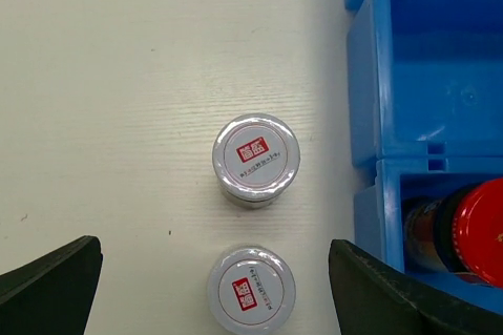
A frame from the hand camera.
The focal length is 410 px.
The approach-axis offset between the TCP and the cap near (250, 286) is 5.0 centimetres.
The cap near (250, 286) is positioned to the gripper's right.
